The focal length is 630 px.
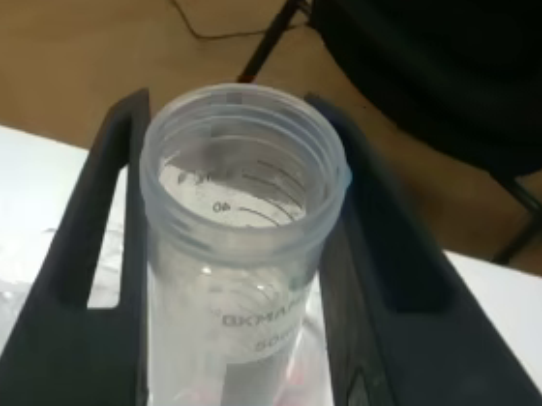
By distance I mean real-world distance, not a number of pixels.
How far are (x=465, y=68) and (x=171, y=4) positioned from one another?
40.77 inches

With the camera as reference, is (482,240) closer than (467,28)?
No

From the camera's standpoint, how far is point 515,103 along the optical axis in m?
0.79

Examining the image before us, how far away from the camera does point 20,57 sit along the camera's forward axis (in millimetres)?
1428

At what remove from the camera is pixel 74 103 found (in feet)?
4.52

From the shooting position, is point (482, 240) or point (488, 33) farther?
point (482, 240)

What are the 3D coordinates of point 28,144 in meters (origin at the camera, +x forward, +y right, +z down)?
(0.402, -0.164, -0.039)

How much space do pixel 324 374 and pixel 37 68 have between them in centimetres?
128.4

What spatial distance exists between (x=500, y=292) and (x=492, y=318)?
0.063 ft

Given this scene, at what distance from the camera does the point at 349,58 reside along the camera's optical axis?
0.97 metres

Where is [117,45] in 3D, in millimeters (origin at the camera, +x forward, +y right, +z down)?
(1511, -388, -397)

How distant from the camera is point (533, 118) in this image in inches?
31.49

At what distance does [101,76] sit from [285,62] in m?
0.48

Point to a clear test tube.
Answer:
(242, 252)

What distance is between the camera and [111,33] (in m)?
1.53

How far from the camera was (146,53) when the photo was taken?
4.973 feet

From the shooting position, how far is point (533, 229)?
1056 mm
